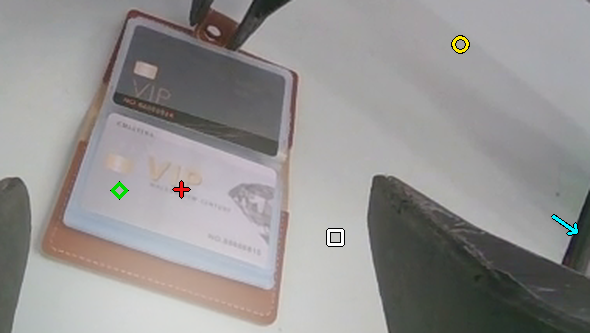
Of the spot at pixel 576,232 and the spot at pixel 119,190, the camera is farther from the spot at pixel 576,232.
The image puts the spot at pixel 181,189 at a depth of 30.0 centimetres.
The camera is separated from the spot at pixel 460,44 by 48.9 centimetres.
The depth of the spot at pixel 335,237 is 33.9 centimetres.
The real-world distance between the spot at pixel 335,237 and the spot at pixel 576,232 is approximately 16.9 centimetres.
